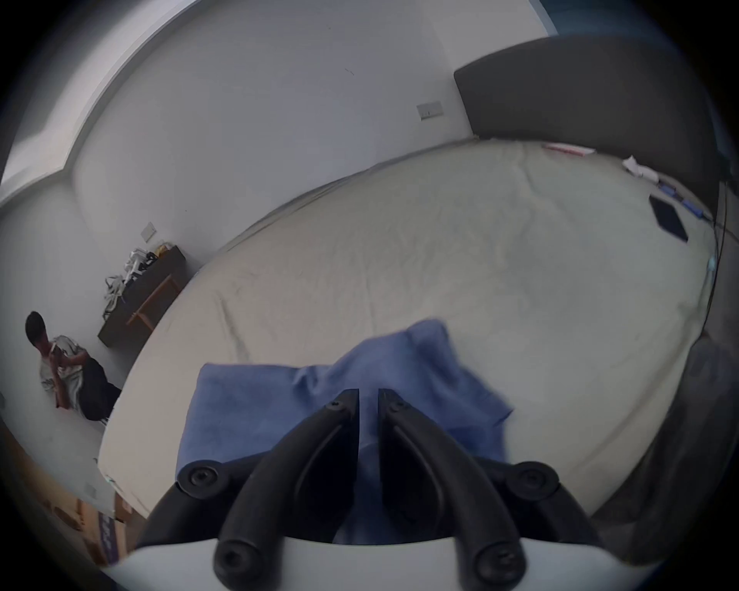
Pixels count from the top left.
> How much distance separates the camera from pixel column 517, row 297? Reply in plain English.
Close to 6.9 inches.
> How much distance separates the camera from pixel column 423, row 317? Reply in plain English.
Close to 8.0 inches.
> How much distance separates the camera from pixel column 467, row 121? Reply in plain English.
Close to 41.6 inches.
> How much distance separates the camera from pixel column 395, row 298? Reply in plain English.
Close to 9.4 inches.
